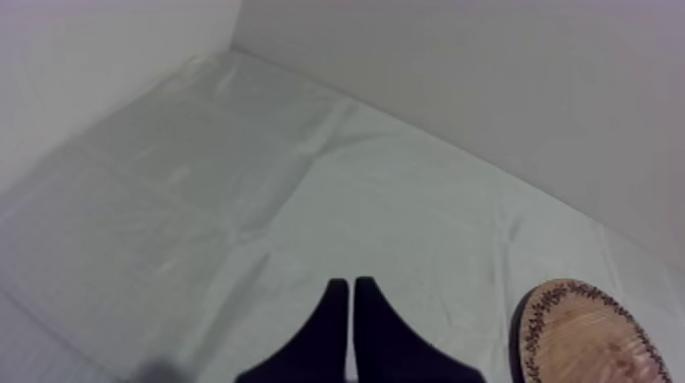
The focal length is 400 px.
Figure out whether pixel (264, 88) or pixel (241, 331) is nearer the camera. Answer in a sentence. Depth-wise, of pixel (241, 331) and pixel (264, 88), the nearer is pixel (241, 331).
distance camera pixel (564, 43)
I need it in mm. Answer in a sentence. From the lens, pixel (564, 43) is about 543 mm away.
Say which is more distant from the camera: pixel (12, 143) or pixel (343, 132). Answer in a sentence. Checking pixel (12, 143) against pixel (343, 132), the farther from the camera turns out to be pixel (343, 132).
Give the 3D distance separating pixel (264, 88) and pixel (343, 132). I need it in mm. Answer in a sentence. Going straight from pixel (264, 88) to pixel (343, 132) covers 153 mm.
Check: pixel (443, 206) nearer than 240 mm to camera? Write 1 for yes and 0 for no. 0
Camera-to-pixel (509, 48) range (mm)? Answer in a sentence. The estimated depth of pixel (509, 48) from the camera is 573 mm.
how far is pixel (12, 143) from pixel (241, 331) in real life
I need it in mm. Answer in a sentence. The vector from pixel (241, 331) to pixel (12, 143) has a length of 304 mm.
